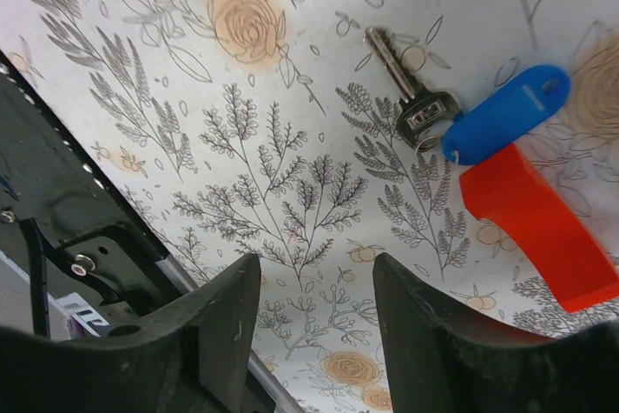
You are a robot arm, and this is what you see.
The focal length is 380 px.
From the camera's view, which side of the blue tag located at (x=507, y=114) should you push, right or left, to slide it toward the silver key located at (x=402, y=83)?
A: right B: left
-> A
Which side, left or right, should the arm veer to deliberately nudge the blue tag located at (x=507, y=114)?
A: right B: left
-> A
